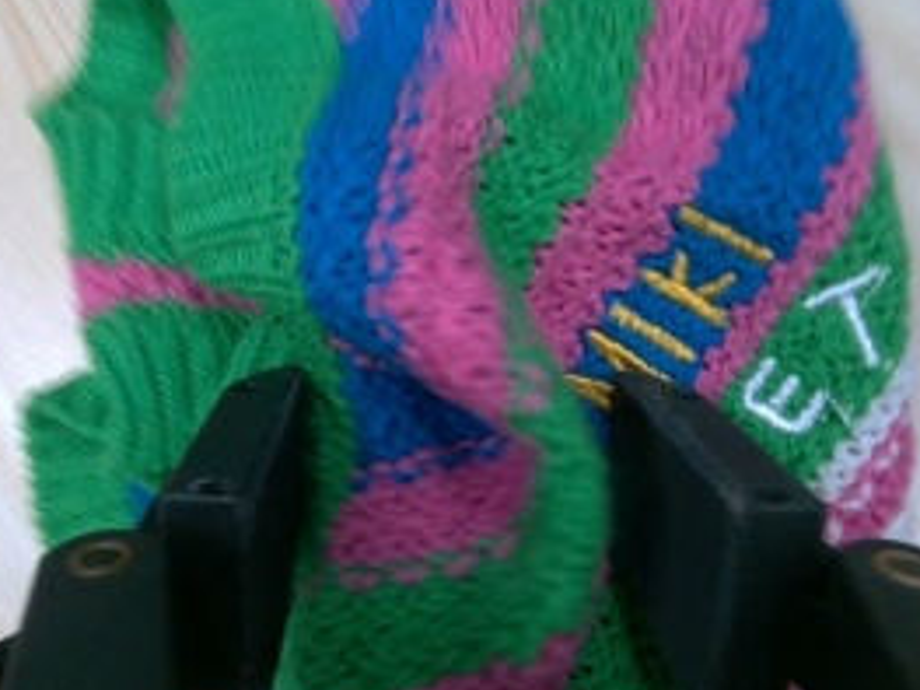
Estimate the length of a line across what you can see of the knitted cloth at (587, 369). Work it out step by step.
True size ≈ 10.7 cm
Endpoints: (92, 369), (900, 369)
Size in pixels = 900 − 92 = 808 px
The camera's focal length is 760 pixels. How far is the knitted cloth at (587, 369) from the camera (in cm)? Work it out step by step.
Depth = focal length × true size ÷ size in pixels = 760 × 10.7 ÷ 808 = 10.1 cm
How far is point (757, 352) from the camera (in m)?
0.096
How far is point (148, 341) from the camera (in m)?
0.109
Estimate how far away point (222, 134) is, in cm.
10.3
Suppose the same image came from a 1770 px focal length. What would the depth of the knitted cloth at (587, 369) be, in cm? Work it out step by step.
Depth = focal length × true size ÷ size in pixels = 1770 × 10.7 ÷ 808 = 23.4 cm
